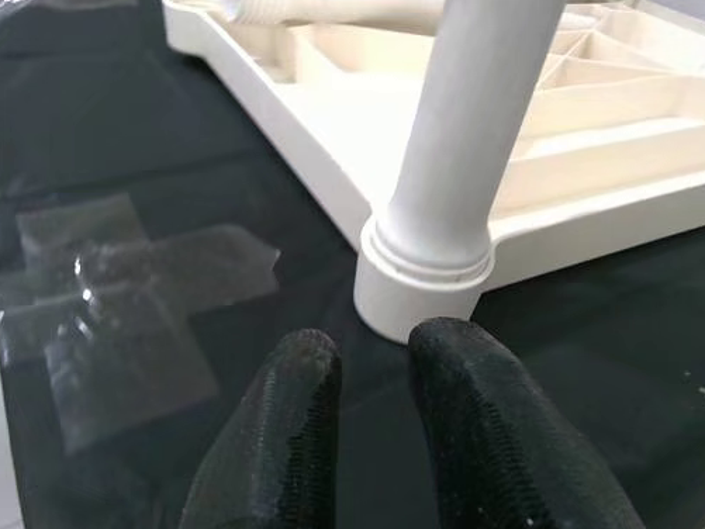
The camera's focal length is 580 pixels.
The surface at x=573, y=259 appears at a camera distance of 26.9 cm.
Between the surface at x=503, y=61 and the surface at x=549, y=464, the nearer to the camera turns out to be the surface at x=549, y=464.
Judging by eye, the surface at x=40, y=104 is 35.5 cm from the camera.
Measured from the camera, the surface at x=85, y=291 is 23.2 cm away.
For the surface at x=155, y=76 versus the surface at x=477, y=87, closer to the camera is the surface at x=477, y=87.
